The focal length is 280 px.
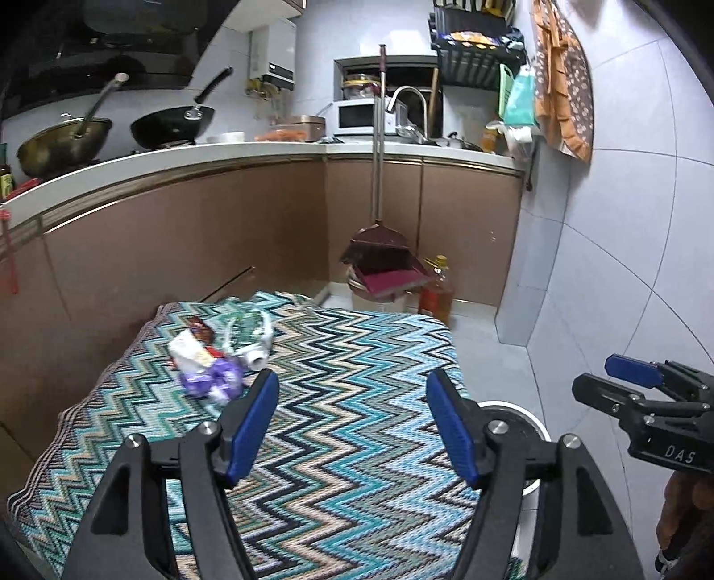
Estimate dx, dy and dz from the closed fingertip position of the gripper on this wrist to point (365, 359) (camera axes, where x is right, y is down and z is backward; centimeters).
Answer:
(1.7, 5.0, -25.4)

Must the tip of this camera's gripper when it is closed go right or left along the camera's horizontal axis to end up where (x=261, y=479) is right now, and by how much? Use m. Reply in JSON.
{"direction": "left", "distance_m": 0.093}

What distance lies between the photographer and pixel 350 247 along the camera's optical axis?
3.294 ft

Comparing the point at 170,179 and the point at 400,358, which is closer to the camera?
the point at 400,358

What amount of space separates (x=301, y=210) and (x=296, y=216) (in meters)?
0.044

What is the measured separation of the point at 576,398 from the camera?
0.406 ft

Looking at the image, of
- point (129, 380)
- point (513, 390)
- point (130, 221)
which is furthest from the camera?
point (513, 390)

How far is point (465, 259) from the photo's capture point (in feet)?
3.930

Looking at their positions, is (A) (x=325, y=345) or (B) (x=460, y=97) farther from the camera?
(B) (x=460, y=97)

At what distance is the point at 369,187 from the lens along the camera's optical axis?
1.175 meters

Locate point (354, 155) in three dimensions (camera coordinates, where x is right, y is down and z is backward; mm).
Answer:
(6, -658, -1120)

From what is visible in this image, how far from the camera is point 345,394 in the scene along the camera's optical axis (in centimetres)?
32.7

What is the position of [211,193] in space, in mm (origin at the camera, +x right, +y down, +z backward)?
(-359, -269, -586)

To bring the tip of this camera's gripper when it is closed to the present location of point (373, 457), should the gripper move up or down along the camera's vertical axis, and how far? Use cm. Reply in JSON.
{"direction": "down", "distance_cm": 12.8}

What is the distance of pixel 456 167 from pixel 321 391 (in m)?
1.070

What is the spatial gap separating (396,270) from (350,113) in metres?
1.166

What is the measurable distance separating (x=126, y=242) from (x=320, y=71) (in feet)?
5.768

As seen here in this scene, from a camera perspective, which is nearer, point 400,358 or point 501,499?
point 501,499

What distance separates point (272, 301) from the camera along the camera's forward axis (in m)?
0.488

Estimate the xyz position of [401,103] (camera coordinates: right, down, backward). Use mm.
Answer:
(302, -1235, -1381)

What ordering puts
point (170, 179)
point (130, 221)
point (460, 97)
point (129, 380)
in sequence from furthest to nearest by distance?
point (460, 97), point (170, 179), point (130, 221), point (129, 380)

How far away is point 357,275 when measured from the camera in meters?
1.033

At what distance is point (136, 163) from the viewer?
0.351 metres

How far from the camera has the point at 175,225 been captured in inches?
19.84

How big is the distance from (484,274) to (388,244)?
52.8 centimetres

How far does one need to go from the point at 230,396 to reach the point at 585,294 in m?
0.941

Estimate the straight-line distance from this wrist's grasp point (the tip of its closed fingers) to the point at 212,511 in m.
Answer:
0.095
